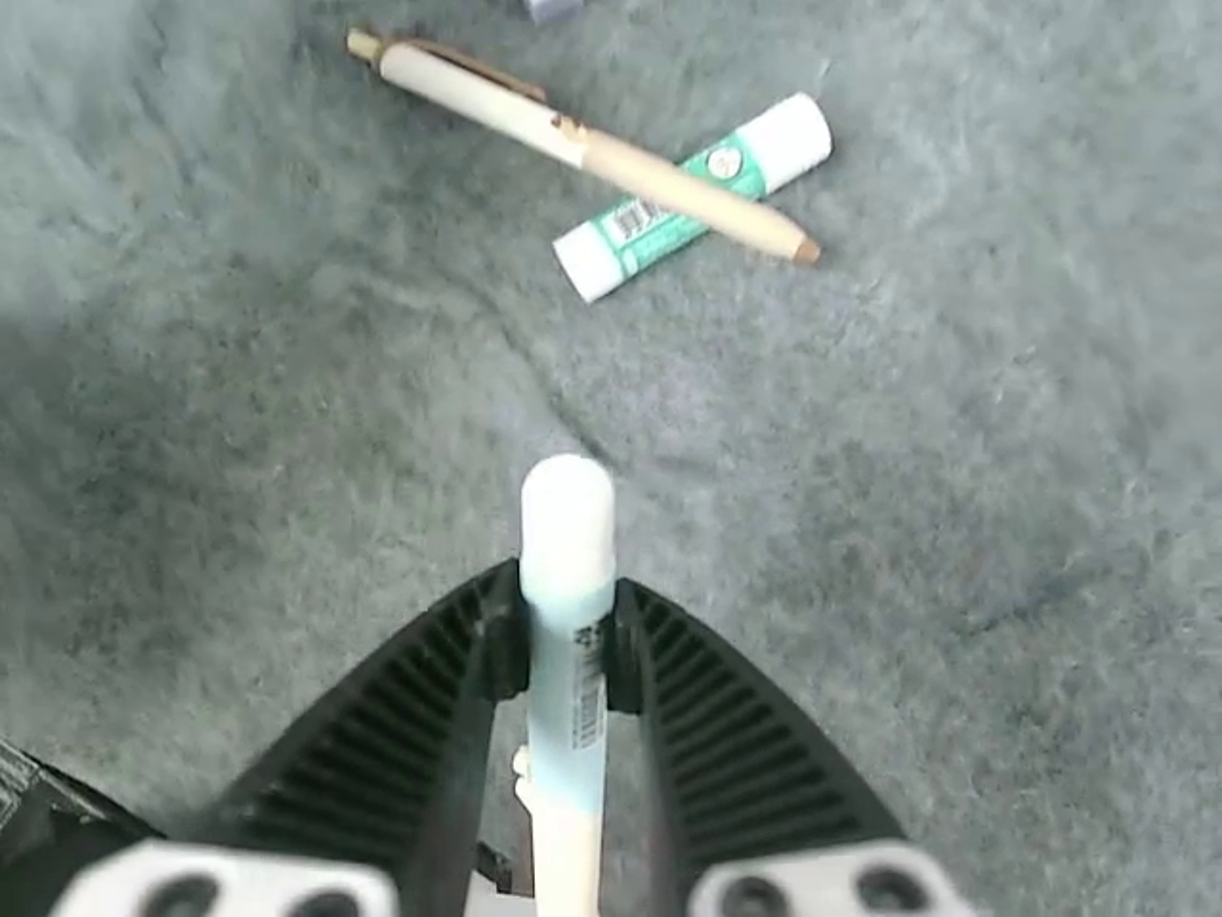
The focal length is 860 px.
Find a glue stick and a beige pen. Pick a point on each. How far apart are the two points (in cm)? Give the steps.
Glue stick: pixel (783, 144), depth ≈ 23.9 cm
Beige pen: pixel (422, 67), depth ≈ 24.5 cm
Offset across the image ≈ 10.4 cm
Depth offset = 24.5 - 23.9 = 0.6 cm
Distance = sqrt(offset across the image^2 + depth offset^2) = sqrt(10.4^2 + 0.6^2) = 10.4 cm
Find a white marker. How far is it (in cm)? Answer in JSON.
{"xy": [566, 491], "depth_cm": 11.8}
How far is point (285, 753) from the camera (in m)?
0.089
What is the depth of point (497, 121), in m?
0.241
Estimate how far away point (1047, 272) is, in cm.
26.0
